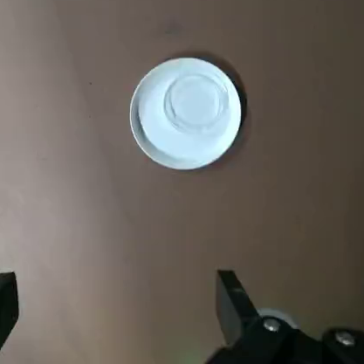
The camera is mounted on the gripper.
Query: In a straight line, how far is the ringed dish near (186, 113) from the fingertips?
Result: Estimated at 44.9 cm.
